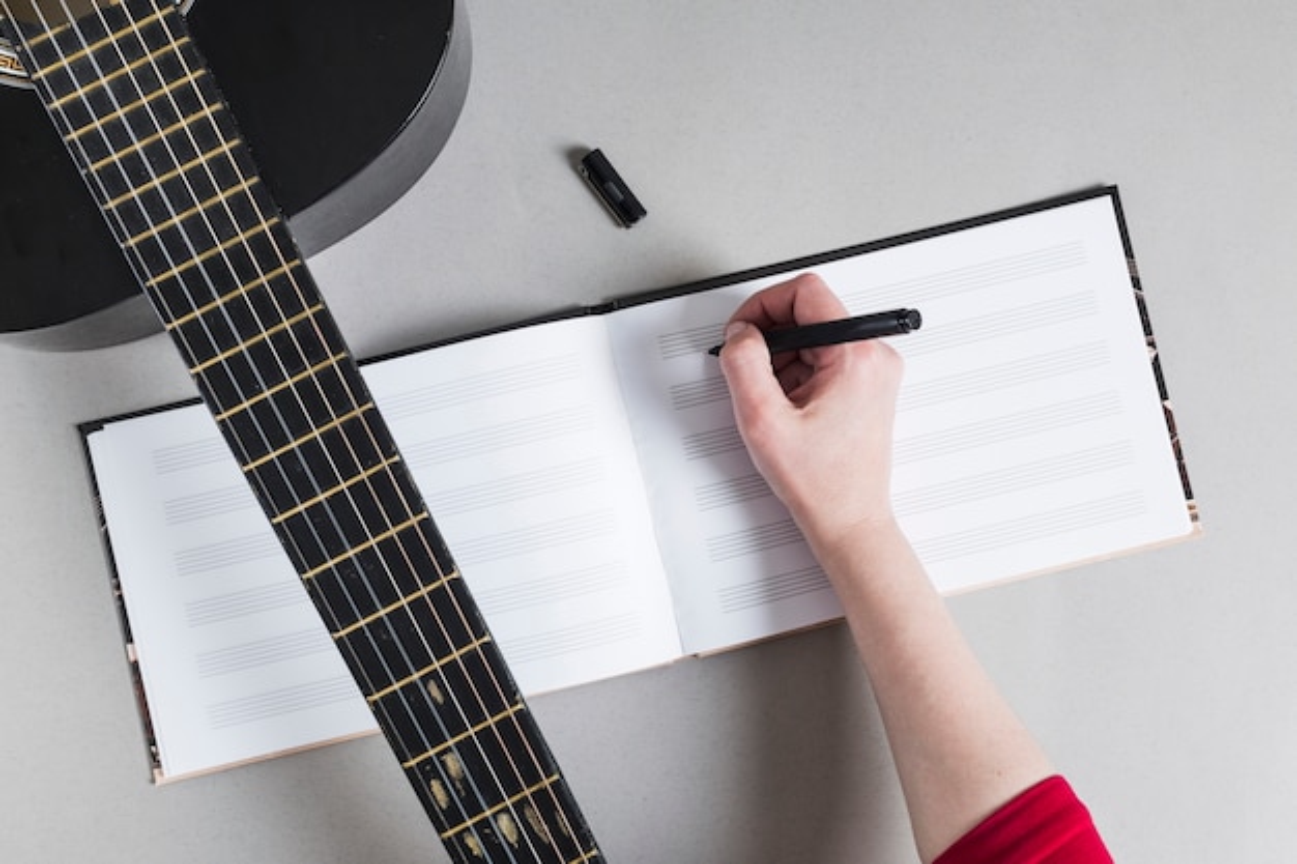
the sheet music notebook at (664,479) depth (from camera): 0.761 m
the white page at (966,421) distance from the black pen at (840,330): 0.112 m
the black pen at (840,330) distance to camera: 0.696 m
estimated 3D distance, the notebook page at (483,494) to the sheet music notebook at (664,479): 0.095 m
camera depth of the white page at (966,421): 0.765 m
